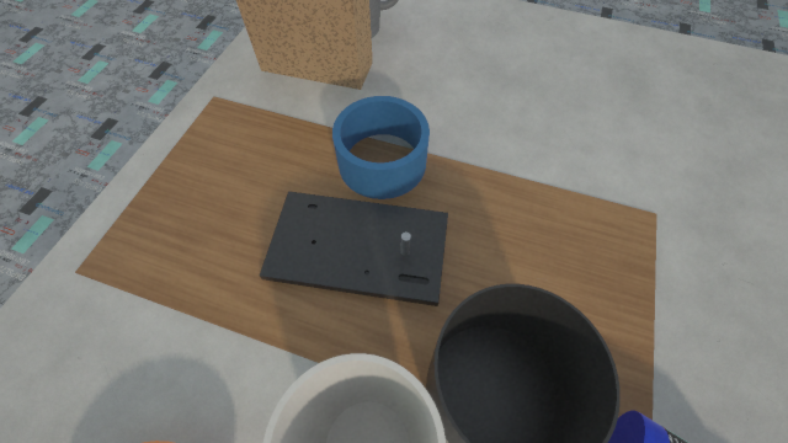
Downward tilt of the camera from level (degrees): 61
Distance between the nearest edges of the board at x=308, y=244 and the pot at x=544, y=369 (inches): 1.0
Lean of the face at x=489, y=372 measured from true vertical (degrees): 90
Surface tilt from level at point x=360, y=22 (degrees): 89
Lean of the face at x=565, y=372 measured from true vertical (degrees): 1
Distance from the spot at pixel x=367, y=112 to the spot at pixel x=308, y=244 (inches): 5.7
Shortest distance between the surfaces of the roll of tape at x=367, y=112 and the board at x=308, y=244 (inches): 0.4
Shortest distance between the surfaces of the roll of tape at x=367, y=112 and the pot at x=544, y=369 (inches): 5.5
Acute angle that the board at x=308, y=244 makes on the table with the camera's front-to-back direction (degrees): 81
